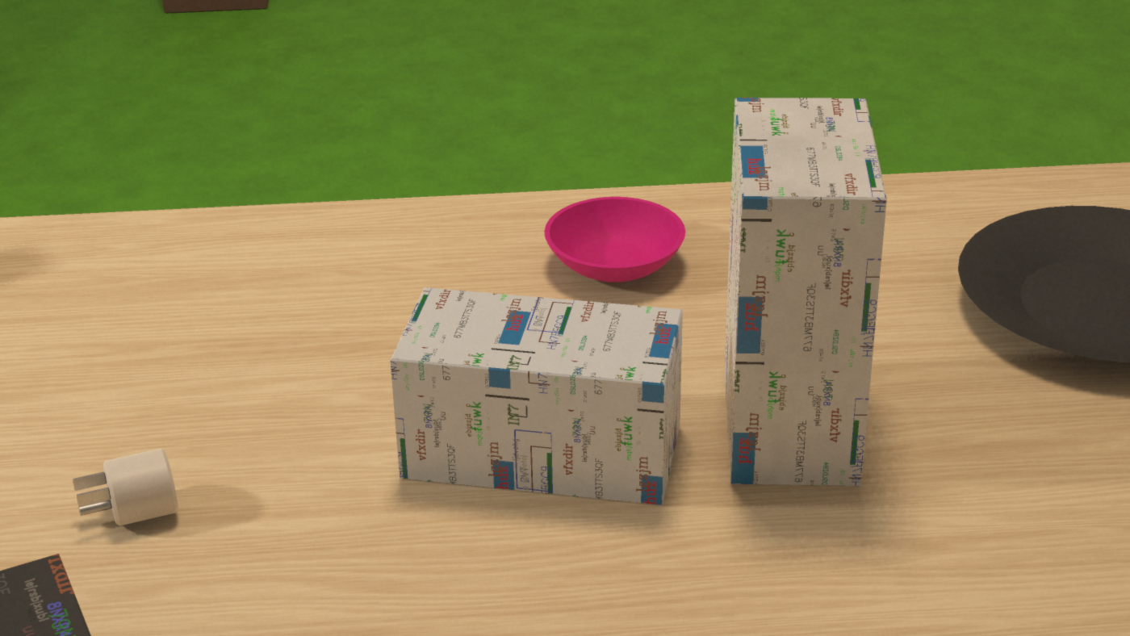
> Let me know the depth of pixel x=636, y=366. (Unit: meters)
0.86 m
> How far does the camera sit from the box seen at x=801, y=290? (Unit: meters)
0.83 m
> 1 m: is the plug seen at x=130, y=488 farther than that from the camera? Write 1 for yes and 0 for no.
0
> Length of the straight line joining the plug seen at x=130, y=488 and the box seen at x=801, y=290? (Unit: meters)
0.32 m
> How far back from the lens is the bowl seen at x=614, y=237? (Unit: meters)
1.09 m
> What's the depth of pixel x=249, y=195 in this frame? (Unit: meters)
2.87 m
